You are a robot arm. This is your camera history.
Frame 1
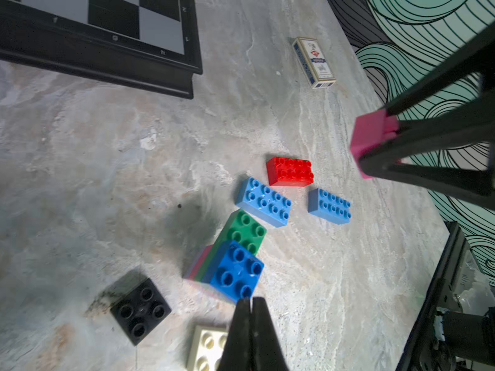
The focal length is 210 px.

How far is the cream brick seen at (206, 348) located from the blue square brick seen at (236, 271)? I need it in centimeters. about 8.1 cm
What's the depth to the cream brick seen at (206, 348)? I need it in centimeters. about 16.8 cm
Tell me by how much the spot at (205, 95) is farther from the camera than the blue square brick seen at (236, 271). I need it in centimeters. about 12.9 cm
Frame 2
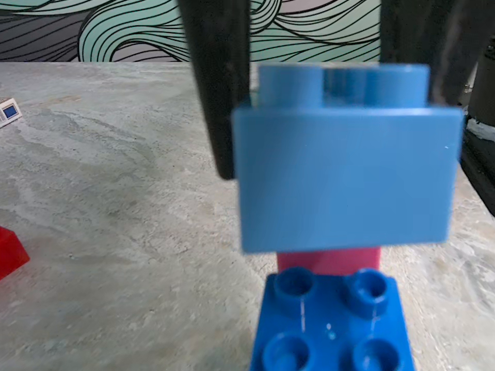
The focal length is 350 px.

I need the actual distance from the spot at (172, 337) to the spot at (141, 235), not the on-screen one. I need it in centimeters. about 6.9 cm
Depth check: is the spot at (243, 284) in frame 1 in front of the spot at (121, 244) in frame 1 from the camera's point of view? yes
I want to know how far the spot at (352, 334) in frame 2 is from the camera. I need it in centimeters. about 6.5 cm
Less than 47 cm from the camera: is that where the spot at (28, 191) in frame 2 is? yes
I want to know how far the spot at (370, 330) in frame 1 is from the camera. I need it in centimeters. about 28.8 cm
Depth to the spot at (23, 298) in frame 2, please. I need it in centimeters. about 19.1 cm
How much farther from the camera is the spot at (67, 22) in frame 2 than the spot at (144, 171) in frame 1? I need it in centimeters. 39.5 cm
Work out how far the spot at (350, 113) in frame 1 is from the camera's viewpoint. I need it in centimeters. about 43.1 cm
